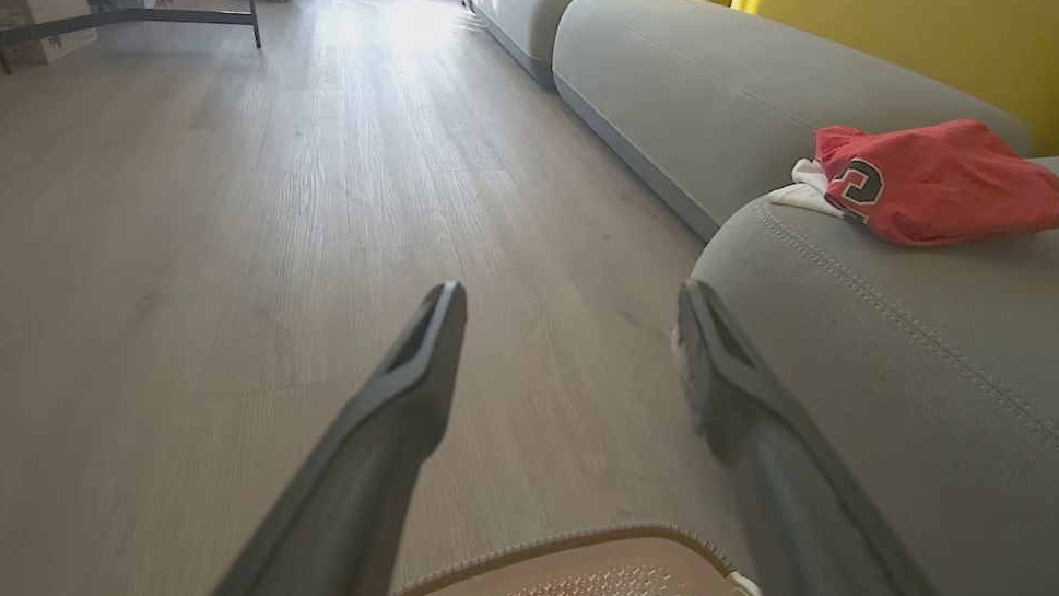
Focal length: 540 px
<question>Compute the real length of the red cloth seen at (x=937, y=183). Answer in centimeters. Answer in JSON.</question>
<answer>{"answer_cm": 19.0}</answer>
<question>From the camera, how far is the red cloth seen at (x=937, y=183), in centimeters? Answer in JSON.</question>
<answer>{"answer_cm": 46.6}</answer>
